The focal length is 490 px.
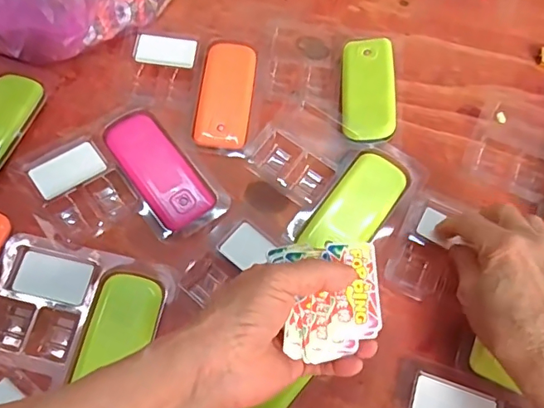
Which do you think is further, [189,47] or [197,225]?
[189,47]

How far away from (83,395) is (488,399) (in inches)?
10.23

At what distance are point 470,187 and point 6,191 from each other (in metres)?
0.374

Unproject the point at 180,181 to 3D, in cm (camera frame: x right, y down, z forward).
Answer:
(-7.3, -1.8, 38.9)

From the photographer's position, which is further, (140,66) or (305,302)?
(140,66)

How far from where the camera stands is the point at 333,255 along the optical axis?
0.997 ft

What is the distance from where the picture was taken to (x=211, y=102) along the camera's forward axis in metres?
0.424

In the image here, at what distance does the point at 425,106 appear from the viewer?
1.511 feet

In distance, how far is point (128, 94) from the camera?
43.1cm

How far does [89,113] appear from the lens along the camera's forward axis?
1.400ft

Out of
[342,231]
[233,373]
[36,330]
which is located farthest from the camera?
[342,231]

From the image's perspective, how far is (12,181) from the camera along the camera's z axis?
14.64 inches

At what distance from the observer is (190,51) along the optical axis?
1.470ft

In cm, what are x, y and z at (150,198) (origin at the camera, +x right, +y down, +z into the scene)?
(-9.5, -0.4, 38.1)

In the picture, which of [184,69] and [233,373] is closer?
[233,373]

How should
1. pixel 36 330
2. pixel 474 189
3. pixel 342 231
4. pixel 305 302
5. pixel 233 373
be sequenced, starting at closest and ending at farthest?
pixel 233 373
pixel 305 302
pixel 36 330
pixel 342 231
pixel 474 189

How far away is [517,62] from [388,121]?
0.172m

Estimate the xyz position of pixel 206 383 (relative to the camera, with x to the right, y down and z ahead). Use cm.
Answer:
(-3.3, 9.0, 24.7)

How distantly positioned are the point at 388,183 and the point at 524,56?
21.8 centimetres

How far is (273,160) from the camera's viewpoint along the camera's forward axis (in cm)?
41.7

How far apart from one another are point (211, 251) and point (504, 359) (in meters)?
0.200

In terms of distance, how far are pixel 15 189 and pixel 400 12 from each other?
1.320 ft

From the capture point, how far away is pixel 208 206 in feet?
1.258
